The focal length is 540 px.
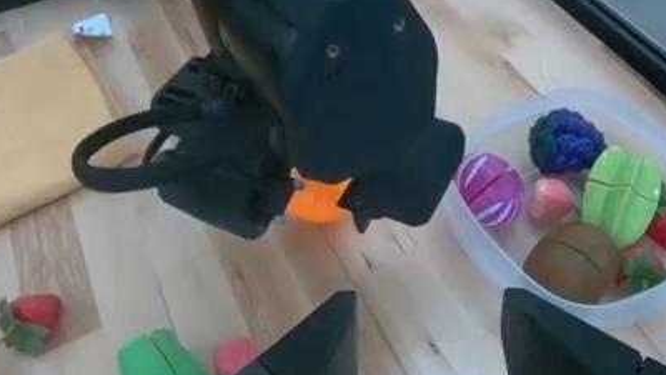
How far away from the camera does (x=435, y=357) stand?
340 mm

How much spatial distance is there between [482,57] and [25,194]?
1.320 ft

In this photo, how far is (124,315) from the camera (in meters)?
0.38

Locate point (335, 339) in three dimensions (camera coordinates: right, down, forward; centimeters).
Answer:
(0.1, 2.3, 8.0)

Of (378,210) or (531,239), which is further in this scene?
(531,239)

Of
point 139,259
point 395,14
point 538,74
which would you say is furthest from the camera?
point 538,74

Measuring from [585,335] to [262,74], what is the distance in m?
0.14

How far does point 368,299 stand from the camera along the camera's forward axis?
0.37 m

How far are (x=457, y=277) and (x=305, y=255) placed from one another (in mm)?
110

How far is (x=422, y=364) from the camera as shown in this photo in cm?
33.8

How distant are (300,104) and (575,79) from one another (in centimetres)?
38.8

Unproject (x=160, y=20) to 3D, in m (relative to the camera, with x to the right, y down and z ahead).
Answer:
(-0.173, -0.168, 0.576)

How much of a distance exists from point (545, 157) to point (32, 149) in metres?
0.41

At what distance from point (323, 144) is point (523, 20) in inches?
16.65

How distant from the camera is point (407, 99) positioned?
193 mm

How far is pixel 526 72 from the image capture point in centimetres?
48.9

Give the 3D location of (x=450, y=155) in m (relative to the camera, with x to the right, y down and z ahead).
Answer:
(0.061, -0.016, 0.277)

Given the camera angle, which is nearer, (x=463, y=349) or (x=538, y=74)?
(x=463, y=349)

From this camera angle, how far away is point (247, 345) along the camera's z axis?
34.3cm

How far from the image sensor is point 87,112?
0.47m

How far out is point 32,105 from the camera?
0.49m

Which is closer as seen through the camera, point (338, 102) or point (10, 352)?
point (338, 102)

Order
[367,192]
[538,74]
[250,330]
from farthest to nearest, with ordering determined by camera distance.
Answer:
[538,74]
[250,330]
[367,192]
